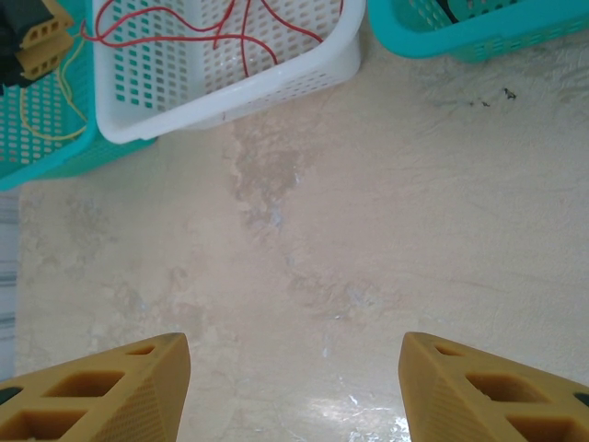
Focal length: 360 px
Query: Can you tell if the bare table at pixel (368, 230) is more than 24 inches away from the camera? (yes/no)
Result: No
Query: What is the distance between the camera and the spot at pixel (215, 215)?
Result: 16 inches
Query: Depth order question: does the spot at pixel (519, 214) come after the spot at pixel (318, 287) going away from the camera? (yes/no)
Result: No
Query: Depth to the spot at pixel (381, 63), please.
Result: 12 inches
